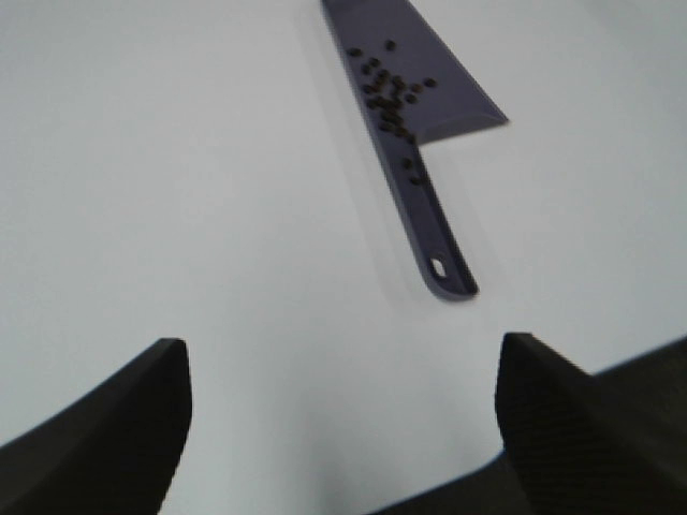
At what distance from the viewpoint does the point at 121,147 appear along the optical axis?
0.42 meters

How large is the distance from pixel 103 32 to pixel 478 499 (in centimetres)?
47.6

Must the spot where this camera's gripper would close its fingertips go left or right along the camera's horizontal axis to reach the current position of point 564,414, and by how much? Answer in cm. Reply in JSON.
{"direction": "right", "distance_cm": 3.8}

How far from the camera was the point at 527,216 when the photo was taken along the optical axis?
38.3 centimetres

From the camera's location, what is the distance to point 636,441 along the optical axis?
2.99 inches

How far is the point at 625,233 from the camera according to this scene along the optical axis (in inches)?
14.98

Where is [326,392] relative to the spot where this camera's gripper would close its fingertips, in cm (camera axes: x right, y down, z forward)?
(-0.9, 6.8, 21.2)

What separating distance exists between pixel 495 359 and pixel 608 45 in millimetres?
299

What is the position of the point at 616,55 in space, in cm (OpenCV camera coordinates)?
(23.3, -15.2, 45.4)

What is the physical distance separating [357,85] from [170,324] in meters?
0.25

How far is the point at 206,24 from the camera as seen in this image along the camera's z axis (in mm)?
481

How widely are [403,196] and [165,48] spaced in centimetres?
25.1

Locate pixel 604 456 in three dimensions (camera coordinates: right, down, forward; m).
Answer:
(0.038, 0.032, 0.078)

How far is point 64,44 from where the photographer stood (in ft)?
1.56

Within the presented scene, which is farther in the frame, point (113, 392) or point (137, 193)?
point (137, 193)

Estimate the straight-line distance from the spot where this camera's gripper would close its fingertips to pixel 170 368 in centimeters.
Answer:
3.7

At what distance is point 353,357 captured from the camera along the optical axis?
0.34 meters

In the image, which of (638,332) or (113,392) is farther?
(638,332)

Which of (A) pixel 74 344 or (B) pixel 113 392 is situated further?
(A) pixel 74 344

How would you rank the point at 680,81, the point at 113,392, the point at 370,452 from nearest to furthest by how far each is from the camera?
the point at 113,392
the point at 370,452
the point at 680,81

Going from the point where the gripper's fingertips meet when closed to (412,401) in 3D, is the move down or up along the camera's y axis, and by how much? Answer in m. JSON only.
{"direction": "down", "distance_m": 0.072}

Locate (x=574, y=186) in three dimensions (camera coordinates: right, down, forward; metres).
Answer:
(0.173, -0.036, 0.396)

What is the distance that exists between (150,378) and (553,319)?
311mm

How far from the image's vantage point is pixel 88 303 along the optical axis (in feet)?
1.21

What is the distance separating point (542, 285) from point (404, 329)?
0.329ft

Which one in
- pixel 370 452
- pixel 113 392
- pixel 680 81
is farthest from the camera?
pixel 680 81

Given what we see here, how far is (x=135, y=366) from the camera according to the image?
10.1 cm
